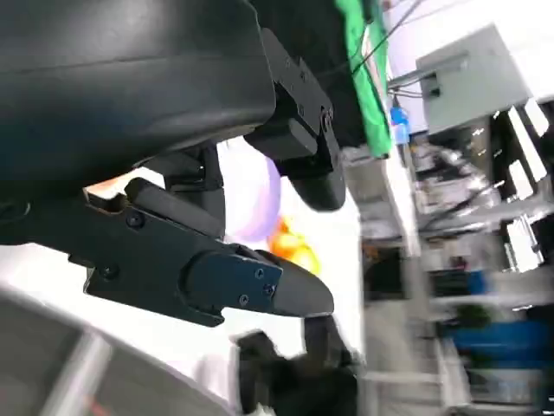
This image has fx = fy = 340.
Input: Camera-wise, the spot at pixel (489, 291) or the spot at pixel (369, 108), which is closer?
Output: The spot at pixel (369, 108).
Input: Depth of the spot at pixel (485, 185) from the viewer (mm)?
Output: 2147 mm.
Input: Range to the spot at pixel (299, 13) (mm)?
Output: 789 mm.
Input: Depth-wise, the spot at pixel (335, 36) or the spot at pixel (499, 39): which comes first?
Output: The spot at pixel (335, 36).
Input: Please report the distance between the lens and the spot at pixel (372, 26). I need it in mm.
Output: 1112 mm.
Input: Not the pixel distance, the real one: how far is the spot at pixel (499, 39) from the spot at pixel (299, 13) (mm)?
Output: 1089 mm.
